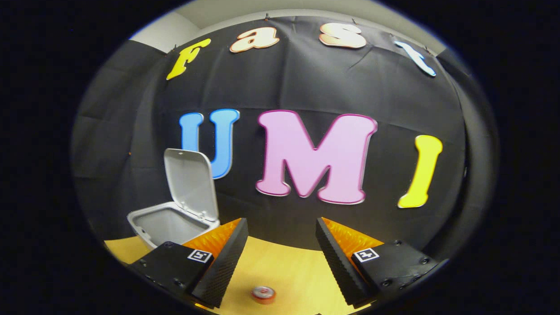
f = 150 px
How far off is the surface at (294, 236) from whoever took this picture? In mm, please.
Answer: Approximately 483mm.
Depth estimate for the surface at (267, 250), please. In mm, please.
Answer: Approximately 491mm.
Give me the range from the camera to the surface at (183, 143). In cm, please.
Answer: Approximately 52.5cm.
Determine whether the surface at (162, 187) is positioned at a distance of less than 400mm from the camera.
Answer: No.
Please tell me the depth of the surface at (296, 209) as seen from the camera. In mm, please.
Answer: Approximately 448mm.
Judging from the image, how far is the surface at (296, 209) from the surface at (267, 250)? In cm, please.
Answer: Approximately 27.8cm.
